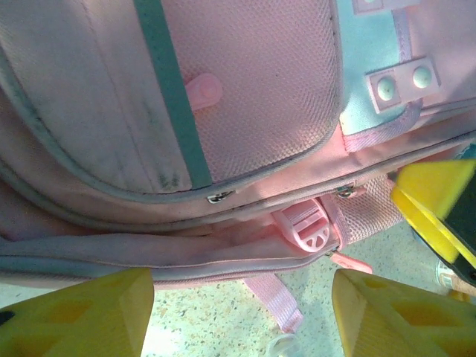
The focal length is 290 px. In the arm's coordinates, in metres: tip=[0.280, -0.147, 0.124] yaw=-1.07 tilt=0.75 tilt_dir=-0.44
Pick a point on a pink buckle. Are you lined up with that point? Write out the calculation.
Pink buckle: at (306, 227)
Spot straight below the gripper: (172, 244)
Error right in the picture ~ 0.089 m
Error up in the picture ~ -0.003 m
Picture right, in the arm's axes = (cos(yaw), sin(yaw)) = (cos(-1.07), sin(-1.07)) = (0.480, -0.877)
Picture up, in the arm's axes = (-sin(yaw), cos(yaw)) = (0.877, 0.480)
Move = error right * picture right + error up * picture up = 0.089 * (0.480, -0.877) + (-0.003) * (0.877, 0.480) = (0.040, -0.079) m
Target = tip + move = (0.280, -0.147) + (0.040, -0.079) = (0.320, -0.226) m
Distance to move = sqrt(0.040**2 + (-0.079)**2) = 0.089 m
Lined up (within 0.02 m)? 0.089 >= 0.02, so no
